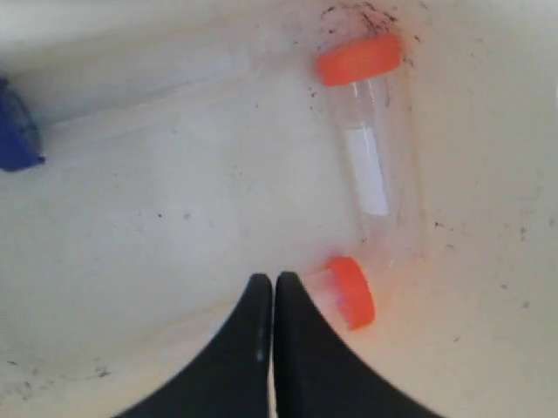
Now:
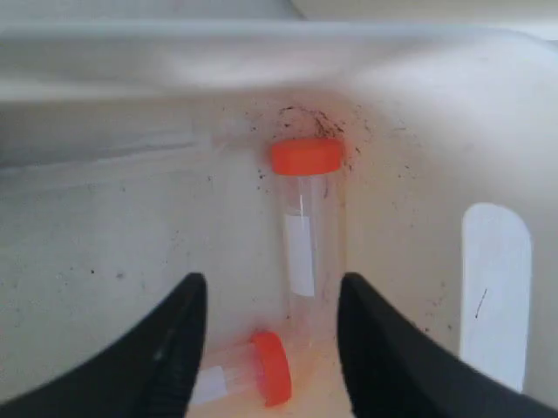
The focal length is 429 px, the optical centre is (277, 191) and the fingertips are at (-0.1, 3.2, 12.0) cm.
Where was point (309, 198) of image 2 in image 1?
[370, 111]
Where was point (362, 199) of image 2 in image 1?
[430, 98]
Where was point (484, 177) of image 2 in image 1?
out of view
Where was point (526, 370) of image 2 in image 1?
out of view
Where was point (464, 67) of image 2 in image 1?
out of view
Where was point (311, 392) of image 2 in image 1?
[396, 312]
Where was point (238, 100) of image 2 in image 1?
[272, 12]
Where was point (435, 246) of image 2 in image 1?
[525, 132]
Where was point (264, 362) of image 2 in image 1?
[343, 288]
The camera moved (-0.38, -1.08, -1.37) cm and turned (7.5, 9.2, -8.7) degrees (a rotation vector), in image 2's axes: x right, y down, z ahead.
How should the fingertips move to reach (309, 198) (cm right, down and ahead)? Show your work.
Same point in image 1: (370, 111)
Lens distortion: small
Corrected for the turn = (370, 111) rotated by (-7.5, -9.2, 8.7) degrees = (305, 178)
Parallax in y = 178 - 198 = -20 px
Pixels from centre = 178 - 191 = -13 px
Depth = (focal length * move down - pixels from centre * move ahead) / parallax = (429 * (-1.08) - (-13) * (-1.37)) / (-20) = (-463.32 - 17.81) / (-20) = -481.13 / (-20) = 24.1 cm
Right of the camera = (x - centre x) * depth / focal length = (309 - 277) * 24.1 / 429 = 1.8 cm
Down from the camera = (y - centre y) * depth / focal length = (198 - 191) * 24.1 / 429 = 0.4 cm
From the fingertips = (right, down, depth) - fingertips = (1.8, 0.4, 24.1) - (-0.1, 3.2, 12.0) = (1.9, -2.8, 12.1) cm
Would the fingertips close on that exact spot? no
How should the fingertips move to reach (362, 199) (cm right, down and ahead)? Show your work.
Same point in image 1: (430, 98)
Lens distortion: small
Corrected for the turn = (430, 98) rotated by (-7.5, -9.2, 8.7) degrees = (362, 176)
Parallax in y = 176 - 199 = -23 px
Pixels from centre = 176 - 191 = -15 px
Depth = (focal length * move down - pixels from centre * move ahead) / parallax = (429 * (-1.08) - (-15) * (-1.37)) / (-23) = (-463.32 - 20.55) / (-23) = -483.87 / (-23) = 21.0 cm
Right of the camera = (x - centre x) * depth / focal length = (362 - 277) * 21.0 / 429 = 4.2 cm
Down from the camera = (y - centre y) * depth / focal length = (199 - 191) * 21.0 / 429 = 0.4 cm
From the fingertips = (right, down, depth) - fingertips = (4.2, 0.4, 21.0) - (-0.1, 3.2, 12.0) = (4.3, -2.8, 9.0) cm
Would the fingertips close on that exact spot? no
